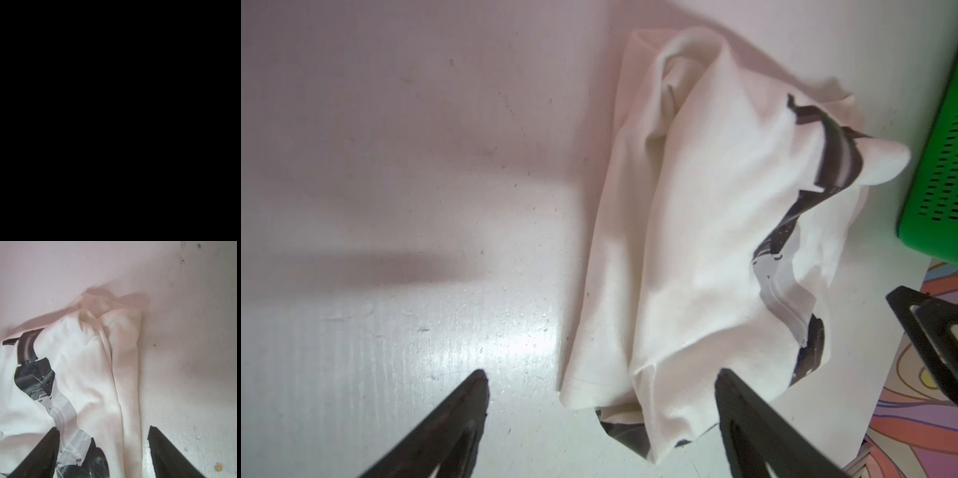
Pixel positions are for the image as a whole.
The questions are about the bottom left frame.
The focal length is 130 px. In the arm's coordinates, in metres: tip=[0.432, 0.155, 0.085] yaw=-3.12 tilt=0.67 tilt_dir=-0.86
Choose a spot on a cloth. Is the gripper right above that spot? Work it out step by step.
Cloth: at (96, 367)
Spot straight below the gripper: (125, 409)
Gap right in the image ≈ -0.028 m
Gap up in the image ≈ 0.044 m
Image right, in the arm's axes = (cos(yaw), sin(yaw)) = (cos(-3.12), sin(-3.12)) = (-1.000, -0.022)
Image up, in the arm's axes = (-sin(yaw), cos(yaw)) = (0.022, -1.000)
Move = gap right × image right + gap up × image up = -0.028 × (-1.000, -0.022) + 0.044 × (0.022, -1.000) = (0.029, -0.043) m
New position = tip + move = (0.432, 0.155) + (0.029, -0.043) = (0.461, 0.112) m
Distance to move = √(0.029² + (-0.043)²) = 0.052 m
Lined up (within 0.02 m)? 0.052 ≥ 0.02, so no
